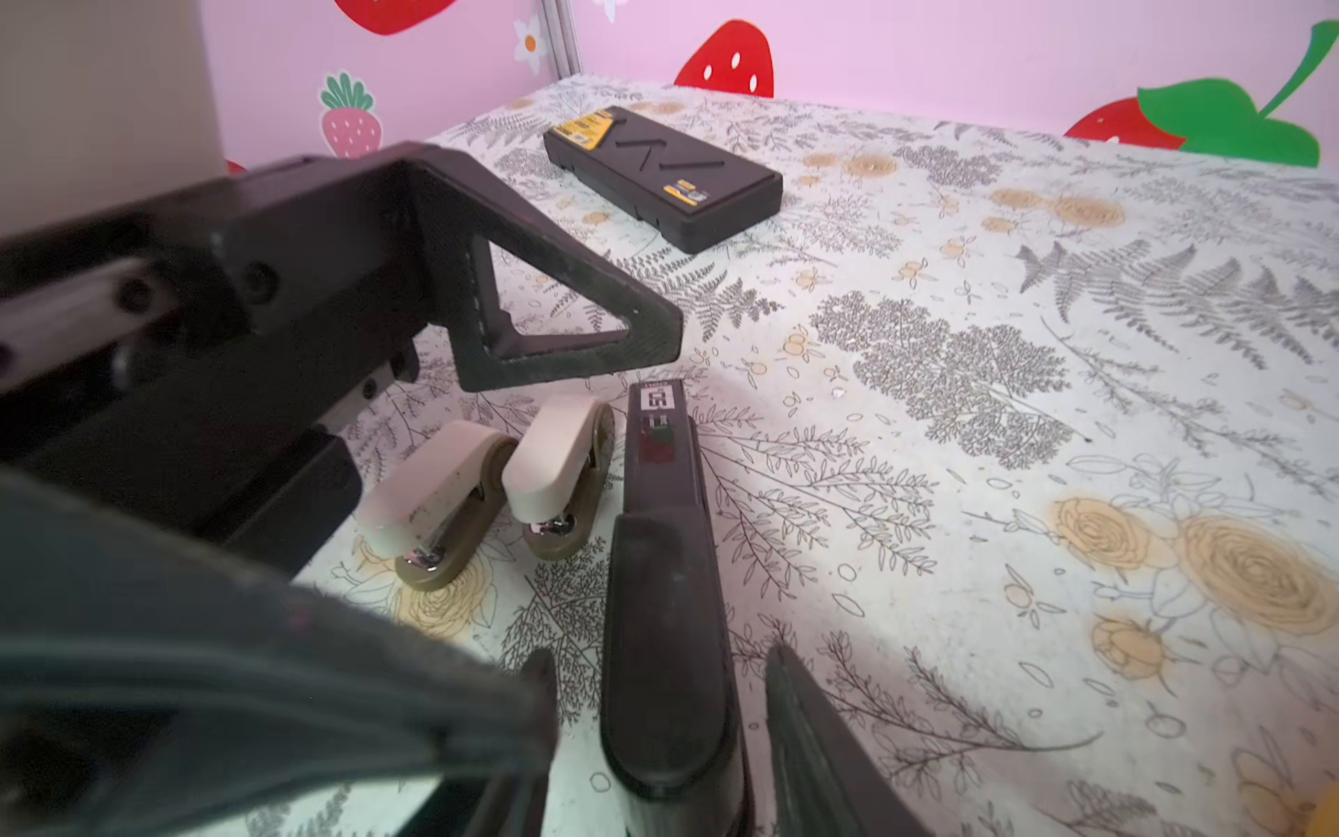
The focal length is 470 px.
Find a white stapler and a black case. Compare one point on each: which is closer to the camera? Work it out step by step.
White stapler: pixel (425, 515), depth ≈ 17.4 cm
Black case: pixel (676, 181), depth ≈ 34.8 cm
Depths: 17.4 < 34.8
Answer: white stapler
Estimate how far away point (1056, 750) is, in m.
0.133
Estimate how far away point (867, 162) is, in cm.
38.9
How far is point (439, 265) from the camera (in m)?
0.133
